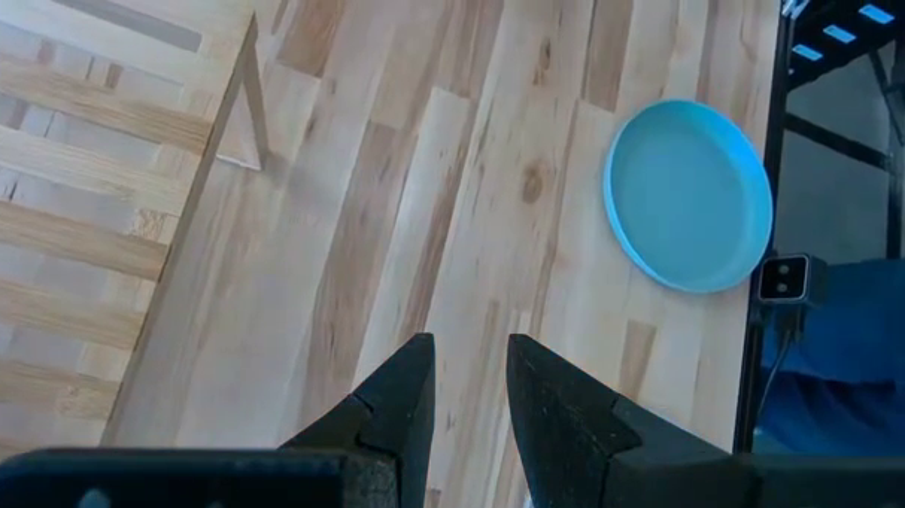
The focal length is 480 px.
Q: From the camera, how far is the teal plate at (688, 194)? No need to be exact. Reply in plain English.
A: I'd say 473 mm.
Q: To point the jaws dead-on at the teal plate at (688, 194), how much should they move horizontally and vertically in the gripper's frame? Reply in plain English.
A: Go 239 mm right and 34 mm down.
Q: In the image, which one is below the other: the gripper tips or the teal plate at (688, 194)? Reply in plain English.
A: The gripper tips appear below the teal plate at (688, 194) in the image.
